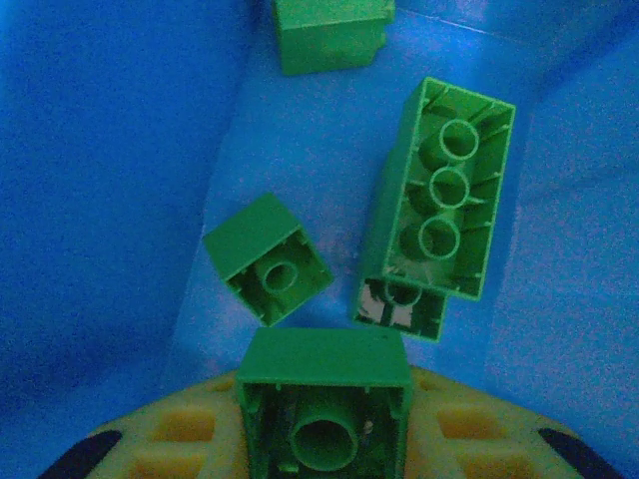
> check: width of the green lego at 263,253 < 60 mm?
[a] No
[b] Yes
[b]
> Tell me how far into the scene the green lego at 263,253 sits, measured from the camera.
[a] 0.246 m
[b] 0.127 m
[b]
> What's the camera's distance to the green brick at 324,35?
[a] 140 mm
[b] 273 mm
[a]
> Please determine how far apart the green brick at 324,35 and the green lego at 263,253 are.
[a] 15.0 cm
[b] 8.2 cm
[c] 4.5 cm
[b]
